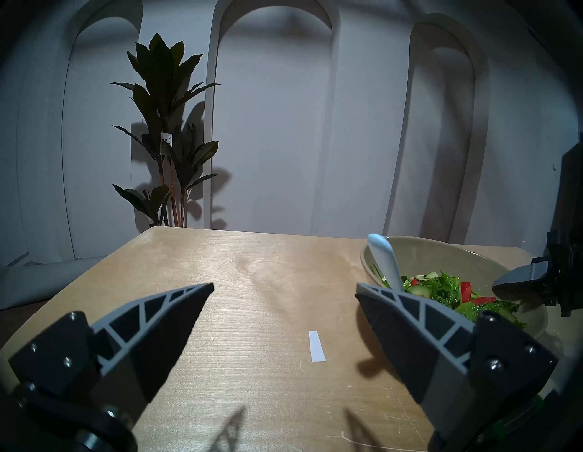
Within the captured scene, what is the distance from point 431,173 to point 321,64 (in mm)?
1207

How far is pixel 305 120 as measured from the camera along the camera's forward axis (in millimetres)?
1513

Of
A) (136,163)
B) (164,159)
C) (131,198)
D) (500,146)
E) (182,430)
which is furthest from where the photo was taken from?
(500,146)

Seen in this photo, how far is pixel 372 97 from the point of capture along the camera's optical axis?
1348mm

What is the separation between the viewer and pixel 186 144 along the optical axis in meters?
1.266

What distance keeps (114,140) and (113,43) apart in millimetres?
751

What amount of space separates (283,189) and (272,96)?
64.8 cm

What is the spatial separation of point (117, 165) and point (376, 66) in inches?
75.02

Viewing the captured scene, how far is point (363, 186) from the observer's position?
1512 mm

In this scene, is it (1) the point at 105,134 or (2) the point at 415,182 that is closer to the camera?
(1) the point at 105,134

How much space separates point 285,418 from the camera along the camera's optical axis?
159 mm

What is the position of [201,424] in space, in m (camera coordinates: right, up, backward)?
(-0.066, -0.156, -0.145)

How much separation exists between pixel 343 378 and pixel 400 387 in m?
0.058

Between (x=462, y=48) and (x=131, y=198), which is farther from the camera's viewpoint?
(x=462, y=48)

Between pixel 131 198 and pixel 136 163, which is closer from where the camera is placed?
pixel 131 198

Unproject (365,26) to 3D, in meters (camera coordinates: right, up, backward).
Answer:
(0.514, 1.276, -1.208)

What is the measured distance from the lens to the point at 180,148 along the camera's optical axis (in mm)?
1255

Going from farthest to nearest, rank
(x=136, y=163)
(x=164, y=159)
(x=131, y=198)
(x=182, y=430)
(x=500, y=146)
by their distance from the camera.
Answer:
1. (x=500, y=146)
2. (x=136, y=163)
3. (x=164, y=159)
4. (x=131, y=198)
5. (x=182, y=430)

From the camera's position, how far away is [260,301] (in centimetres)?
30.9

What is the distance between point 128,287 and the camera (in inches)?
11.85

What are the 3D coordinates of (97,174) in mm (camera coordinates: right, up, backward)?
(-1417, 375, -1465)

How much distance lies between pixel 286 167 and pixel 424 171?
1.129 meters

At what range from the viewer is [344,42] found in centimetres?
123.9
